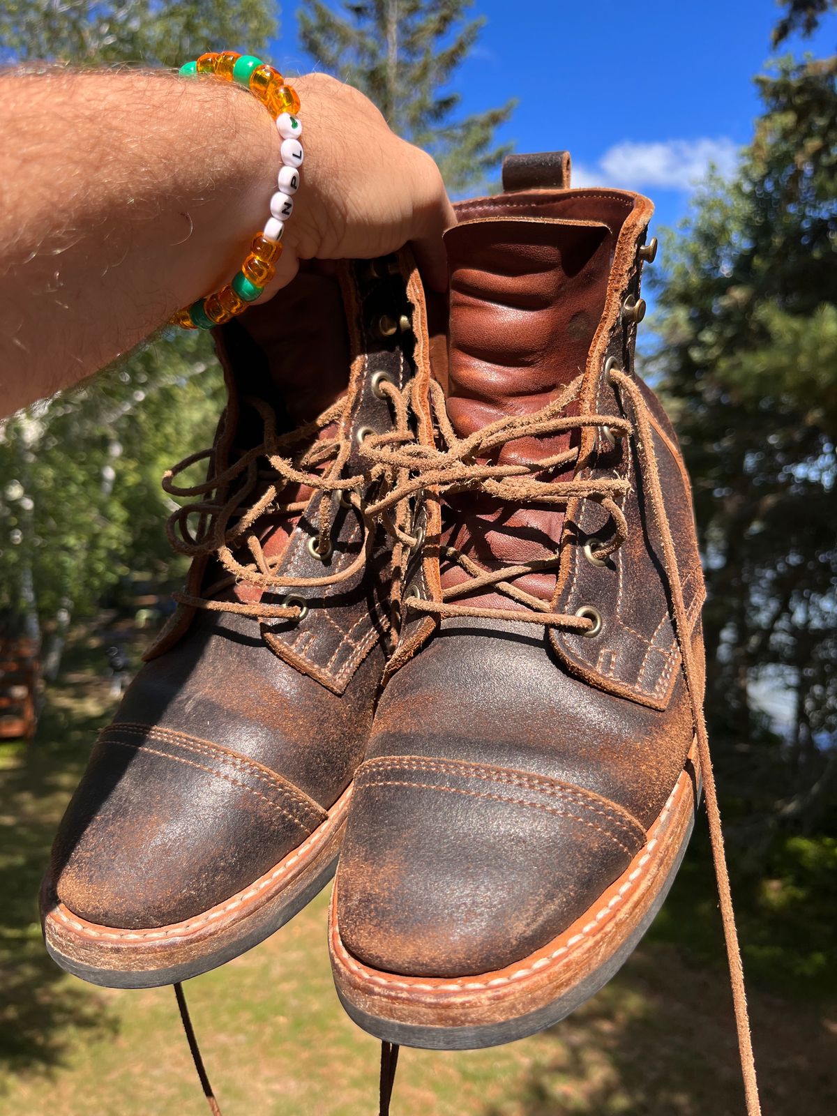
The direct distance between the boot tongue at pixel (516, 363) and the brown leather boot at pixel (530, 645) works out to 88 millimeters.
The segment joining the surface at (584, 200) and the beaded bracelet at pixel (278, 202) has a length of 95 millimeters.
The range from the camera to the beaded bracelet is 323 millimeters.
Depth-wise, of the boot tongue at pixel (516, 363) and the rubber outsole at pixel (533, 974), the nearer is the rubber outsole.
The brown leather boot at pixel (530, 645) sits 339 millimeters from the camera.
